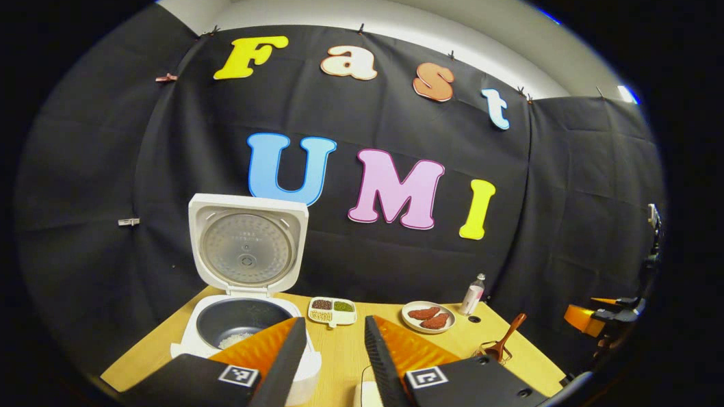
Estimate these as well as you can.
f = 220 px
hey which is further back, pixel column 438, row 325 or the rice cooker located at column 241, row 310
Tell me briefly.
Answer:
Looks like pixel column 438, row 325.
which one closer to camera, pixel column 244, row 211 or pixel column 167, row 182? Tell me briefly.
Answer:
Pixel column 244, row 211 is nearer.
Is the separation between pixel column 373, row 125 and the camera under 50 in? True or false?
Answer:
true
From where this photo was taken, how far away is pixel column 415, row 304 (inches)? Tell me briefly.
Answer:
The camera is 28.3 in from pixel column 415, row 304.
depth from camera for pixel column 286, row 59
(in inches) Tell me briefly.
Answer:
Around 26.6 in.
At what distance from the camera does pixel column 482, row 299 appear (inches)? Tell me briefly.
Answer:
Roughly 34.1 in from the viewpoint.
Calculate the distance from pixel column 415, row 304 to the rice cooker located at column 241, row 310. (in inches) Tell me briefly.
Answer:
Looks like 23.8 in.
